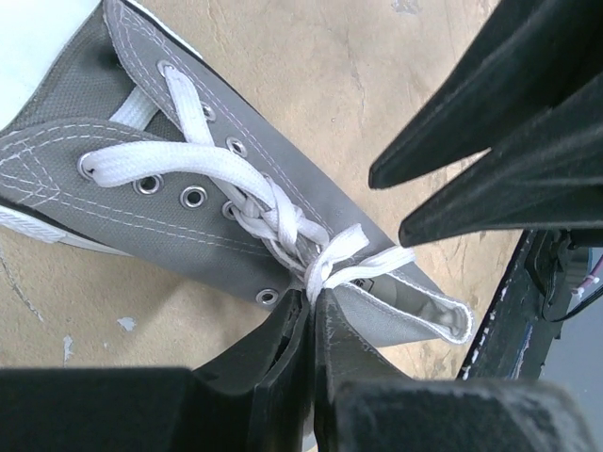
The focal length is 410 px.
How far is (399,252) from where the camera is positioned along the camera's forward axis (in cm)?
18.3

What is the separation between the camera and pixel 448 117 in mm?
126

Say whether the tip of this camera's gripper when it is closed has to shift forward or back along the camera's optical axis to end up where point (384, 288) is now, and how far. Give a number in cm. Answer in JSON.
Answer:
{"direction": "forward", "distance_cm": 3.8}

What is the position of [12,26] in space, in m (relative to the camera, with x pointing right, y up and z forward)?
(-0.077, 0.053, 0.115)

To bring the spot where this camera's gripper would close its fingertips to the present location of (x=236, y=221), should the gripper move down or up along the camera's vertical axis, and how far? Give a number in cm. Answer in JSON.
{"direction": "up", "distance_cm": 2.8}

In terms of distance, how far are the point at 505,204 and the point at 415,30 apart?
21.4 centimetres

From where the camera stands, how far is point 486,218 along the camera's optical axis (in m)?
0.13

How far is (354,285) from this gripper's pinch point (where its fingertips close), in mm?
30

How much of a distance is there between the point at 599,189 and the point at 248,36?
0.17 metres

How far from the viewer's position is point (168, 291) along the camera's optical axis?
0.599 ft

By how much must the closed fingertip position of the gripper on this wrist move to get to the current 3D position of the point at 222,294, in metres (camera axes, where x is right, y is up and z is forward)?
(-0.042, -0.006, 0.050)

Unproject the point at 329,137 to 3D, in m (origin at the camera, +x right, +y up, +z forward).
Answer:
(0.017, 0.052, 0.238)

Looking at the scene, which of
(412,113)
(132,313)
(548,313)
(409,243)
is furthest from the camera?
(548,313)

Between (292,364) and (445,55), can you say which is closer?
(292,364)

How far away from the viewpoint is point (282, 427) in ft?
0.22

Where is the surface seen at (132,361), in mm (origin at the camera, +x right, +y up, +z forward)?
(-70, -57, 174)

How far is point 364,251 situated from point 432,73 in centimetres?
19.2

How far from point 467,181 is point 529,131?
2.0 cm

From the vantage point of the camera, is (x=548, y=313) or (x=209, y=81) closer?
(x=209, y=81)

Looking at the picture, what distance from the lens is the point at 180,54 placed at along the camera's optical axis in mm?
152

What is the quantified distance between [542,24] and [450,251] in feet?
0.74

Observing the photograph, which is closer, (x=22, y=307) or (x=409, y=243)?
(x=409, y=243)

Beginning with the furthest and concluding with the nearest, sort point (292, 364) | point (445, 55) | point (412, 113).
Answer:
point (445, 55)
point (412, 113)
point (292, 364)

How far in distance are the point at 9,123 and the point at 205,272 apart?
0.240 ft

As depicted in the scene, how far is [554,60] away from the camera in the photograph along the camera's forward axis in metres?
0.12

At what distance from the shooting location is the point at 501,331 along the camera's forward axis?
354 mm

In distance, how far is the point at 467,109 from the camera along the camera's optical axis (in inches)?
4.98
